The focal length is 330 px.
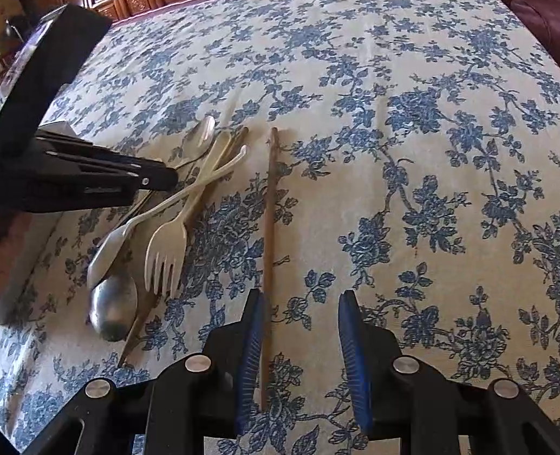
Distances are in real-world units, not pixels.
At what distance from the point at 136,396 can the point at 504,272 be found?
185mm

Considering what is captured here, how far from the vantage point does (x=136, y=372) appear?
0.17 meters

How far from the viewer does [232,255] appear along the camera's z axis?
206 mm

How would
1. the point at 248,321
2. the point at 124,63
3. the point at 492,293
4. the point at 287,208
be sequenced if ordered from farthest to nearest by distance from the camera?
the point at 124,63, the point at 287,208, the point at 492,293, the point at 248,321

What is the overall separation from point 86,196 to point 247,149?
142 millimetres

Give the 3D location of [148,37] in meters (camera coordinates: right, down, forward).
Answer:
(-0.264, -0.369, 0.542)

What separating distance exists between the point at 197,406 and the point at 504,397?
7.2 centimetres

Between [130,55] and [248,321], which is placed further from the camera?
[130,55]

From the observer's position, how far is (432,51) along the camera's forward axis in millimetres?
303

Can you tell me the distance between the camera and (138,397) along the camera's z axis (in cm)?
7.2

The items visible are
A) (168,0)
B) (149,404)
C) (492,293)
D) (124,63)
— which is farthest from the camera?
(168,0)

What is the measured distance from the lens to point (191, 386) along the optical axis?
0.231ft

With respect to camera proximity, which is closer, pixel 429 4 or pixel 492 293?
pixel 492 293

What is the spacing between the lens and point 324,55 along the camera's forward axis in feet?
1.09

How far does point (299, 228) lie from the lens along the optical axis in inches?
8.13

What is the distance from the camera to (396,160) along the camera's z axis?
0.22 metres

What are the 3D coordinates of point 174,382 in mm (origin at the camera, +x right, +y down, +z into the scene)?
(-26, 37, 71)

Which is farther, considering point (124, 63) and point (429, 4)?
point (124, 63)

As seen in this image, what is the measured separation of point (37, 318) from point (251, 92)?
0.940ft

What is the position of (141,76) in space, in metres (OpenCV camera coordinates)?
(-0.201, -0.213, 0.412)

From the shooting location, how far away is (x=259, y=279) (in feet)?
0.63

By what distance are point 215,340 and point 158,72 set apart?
41.5cm

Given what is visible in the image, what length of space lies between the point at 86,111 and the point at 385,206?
16.74 inches
